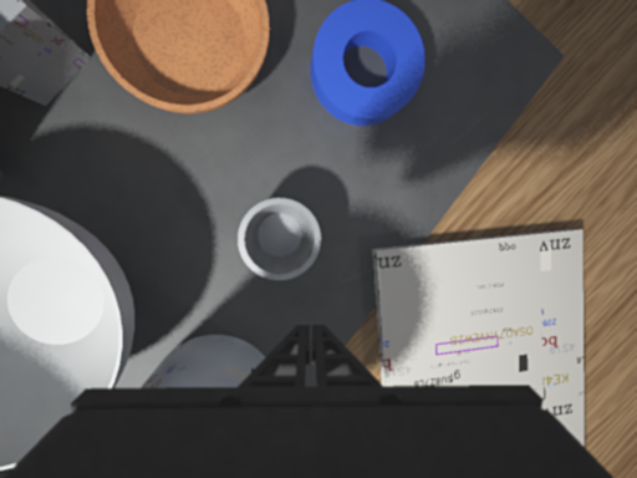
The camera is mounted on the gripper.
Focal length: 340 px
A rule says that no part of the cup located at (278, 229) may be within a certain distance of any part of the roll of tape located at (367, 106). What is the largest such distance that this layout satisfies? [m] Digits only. 0.061
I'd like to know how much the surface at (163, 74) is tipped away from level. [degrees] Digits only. 0
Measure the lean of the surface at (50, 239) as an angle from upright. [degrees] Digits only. 48
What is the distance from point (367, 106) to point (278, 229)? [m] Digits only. 0.092
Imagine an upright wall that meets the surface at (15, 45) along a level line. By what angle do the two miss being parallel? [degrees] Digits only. 0
